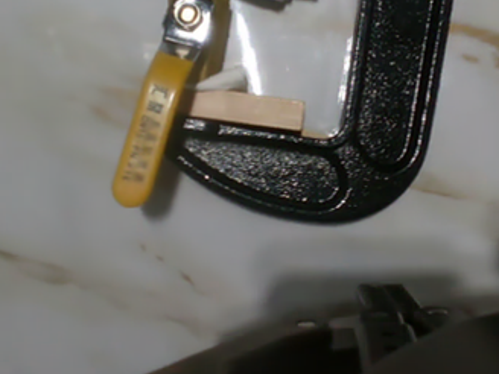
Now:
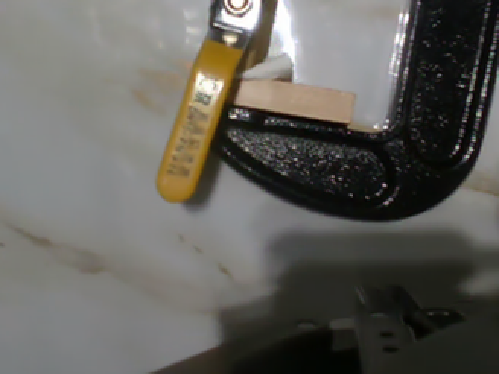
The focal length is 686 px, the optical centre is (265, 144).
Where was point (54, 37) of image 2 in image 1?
[17, 57]
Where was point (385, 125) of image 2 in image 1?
[335, 131]
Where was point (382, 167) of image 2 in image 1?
[334, 172]
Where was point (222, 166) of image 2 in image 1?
[181, 176]
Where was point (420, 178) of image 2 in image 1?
[371, 181]
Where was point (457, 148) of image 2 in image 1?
[404, 151]
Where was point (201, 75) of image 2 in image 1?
[153, 85]
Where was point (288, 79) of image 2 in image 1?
[242, 90]
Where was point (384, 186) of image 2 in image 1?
[336, 189]
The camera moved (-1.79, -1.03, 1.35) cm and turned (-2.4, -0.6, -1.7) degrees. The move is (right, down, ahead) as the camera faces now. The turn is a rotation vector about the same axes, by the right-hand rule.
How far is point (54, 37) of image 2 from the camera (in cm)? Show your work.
Match in image 1: (17, 57)
Lens distortion: small
Corrected for the turn = (17, 57) rotated by (2.4, 0.6, 1.7) degrees = (27, 21)
Shift in x = 27 - 54 = -27 px
Pixels from centre = 27 - 265 = -238 px
Depth = (focal length · move right - pixels from centre · move ahead) / shift = (686 · (-1.79) - (-238) · 1.35) / (-27) = (-1227.94 - (-321.3)) / (-27) = -906.64 / (-27) = 33.6 cm
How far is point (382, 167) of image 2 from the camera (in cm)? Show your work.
Match in image 1: (334, 172)
Lens distortion: small
Corrected for the turn = (334, 172) rotated by (2.4, 0.6, 1.7) degrees = (341, 145)
Shift in x = 341 - 382 = -41 px
Pixels from centre = 341 - 265 = 76 px
Depth = (focal length · move right - pixels from centre · move ahead) / shift = (686 · (-1.79) - 76 · 1.35) / (-41) = (-1227.94 - 102.6) / (-41) = -1330.54 / (-41) = 32.5 cm
